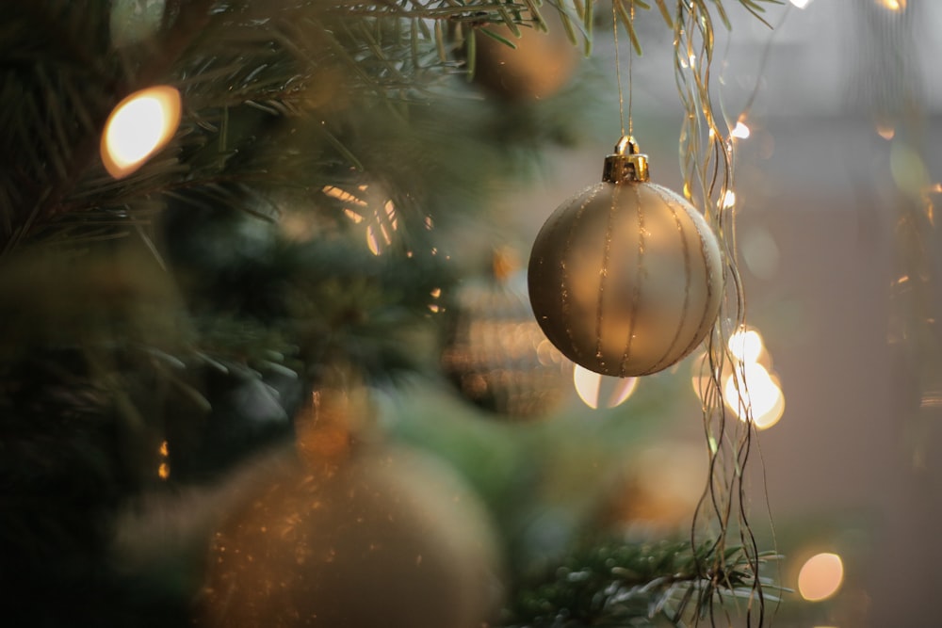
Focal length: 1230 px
How wide do my fingers need to spread to hold the gold ornament ball at (625, 273)? -> Something like 5.9 cm.
Work out how far the gold ornament ball at (625, 273) is from the camera's viewpoint. -> The camera is 37.2 cm from the gold ornament ball at (625, 273).
